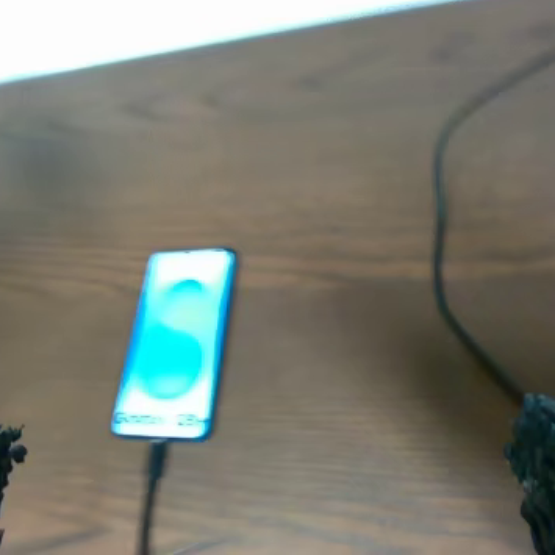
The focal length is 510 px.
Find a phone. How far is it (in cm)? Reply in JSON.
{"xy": [166, 396], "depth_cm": 37.1}
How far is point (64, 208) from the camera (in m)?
0.528
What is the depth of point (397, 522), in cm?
29.6
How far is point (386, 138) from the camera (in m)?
0.460
